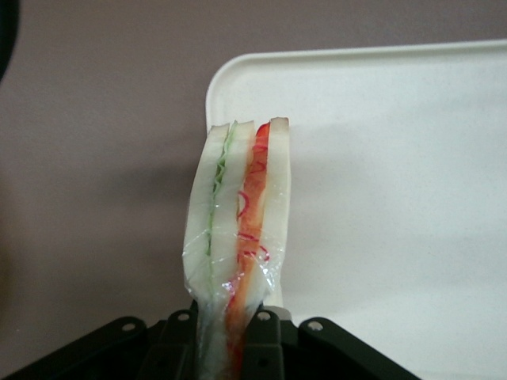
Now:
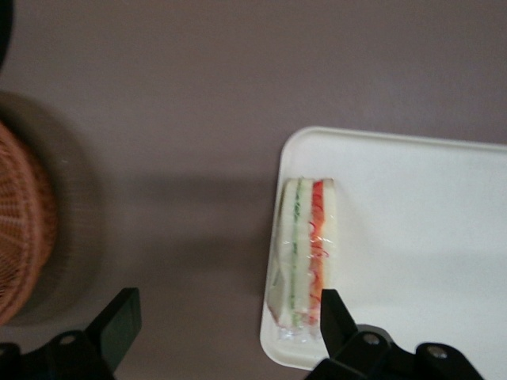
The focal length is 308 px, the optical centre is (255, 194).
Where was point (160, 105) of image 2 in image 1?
[38, 59]
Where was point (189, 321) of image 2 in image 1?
hidden
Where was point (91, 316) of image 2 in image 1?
[11, 349]
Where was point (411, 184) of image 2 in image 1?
[397, 120]
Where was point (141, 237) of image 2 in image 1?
[51, 242]
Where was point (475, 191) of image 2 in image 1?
[493, 116]
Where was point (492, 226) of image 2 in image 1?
out of view
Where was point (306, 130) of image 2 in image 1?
[235, 60]
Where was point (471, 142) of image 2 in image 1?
[481, 43]
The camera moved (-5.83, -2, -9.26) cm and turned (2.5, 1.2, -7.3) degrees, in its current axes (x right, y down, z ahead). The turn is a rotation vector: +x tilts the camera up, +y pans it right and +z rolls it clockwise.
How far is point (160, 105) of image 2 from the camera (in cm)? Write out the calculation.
Same point in image 1: (38, 59)
Lens distortion: small
Corrected for the turn = (38, 59) rotated by (-2.5, -1.2, 7.3) degrees = (51, 46)
Parallax in x = 51 − 160 = -109 px
Pixels from centre = 51 − 255 = -204 px
Depth = (focal length × move right − pixels from centre × move ahead) ÷ parallax = (308 × (-5.83) − (-204) × (-9.26)) ÷ (-109) = (-1795.64 − 1889.04) ÷ (-109) = -3684.68 ÷ (-109) = 33.8 cm
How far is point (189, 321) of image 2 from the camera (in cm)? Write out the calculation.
Same point in image 1: hidden, so can't triangulate
Depth by eye ≈ 36.7 cm
